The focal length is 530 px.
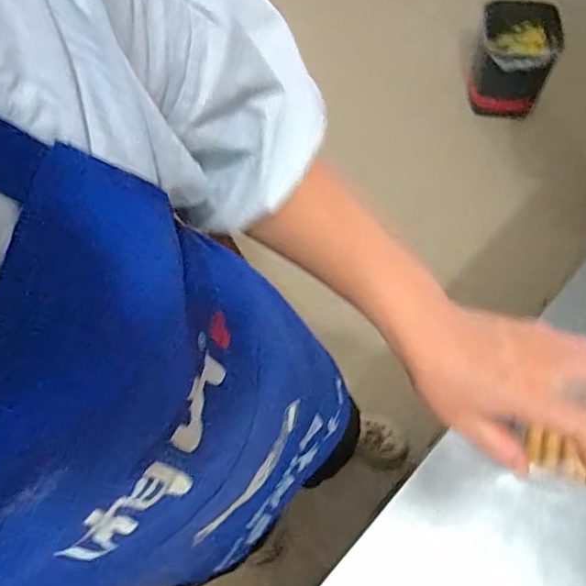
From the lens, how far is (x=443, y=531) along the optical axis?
546 mm

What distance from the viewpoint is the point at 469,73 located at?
1.67 meters

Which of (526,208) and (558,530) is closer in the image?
(558,530)

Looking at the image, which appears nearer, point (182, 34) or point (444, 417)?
point (182, 34)

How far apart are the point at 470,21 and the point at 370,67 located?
41.0 cm

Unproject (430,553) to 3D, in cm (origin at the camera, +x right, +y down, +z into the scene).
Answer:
(15.1, 27.6, 54.2)

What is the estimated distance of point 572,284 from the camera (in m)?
0.67

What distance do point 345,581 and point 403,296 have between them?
1.131ft

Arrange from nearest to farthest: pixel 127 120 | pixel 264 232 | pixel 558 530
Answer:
pixel 127 120
pixel 264 232
pixel 558 530

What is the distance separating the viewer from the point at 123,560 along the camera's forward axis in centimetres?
39.9

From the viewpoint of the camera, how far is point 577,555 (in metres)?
0.50

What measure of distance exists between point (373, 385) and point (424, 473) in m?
0.69

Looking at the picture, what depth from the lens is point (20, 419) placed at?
9.07 inches

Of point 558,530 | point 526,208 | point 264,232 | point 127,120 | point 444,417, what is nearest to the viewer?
point 127,120

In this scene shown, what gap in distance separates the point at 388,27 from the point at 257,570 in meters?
1.68

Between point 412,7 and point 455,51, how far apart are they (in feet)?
0.64

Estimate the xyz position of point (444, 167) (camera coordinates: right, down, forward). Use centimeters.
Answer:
(59.2, -47.7, 193.6)

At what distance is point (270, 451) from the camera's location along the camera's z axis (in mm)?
516

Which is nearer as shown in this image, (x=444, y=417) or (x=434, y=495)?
(x=444, y=417)

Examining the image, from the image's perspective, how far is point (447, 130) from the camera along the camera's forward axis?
1.85m

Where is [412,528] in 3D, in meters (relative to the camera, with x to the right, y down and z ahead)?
(0.133, 0.253, 0.551)

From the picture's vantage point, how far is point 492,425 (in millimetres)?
328
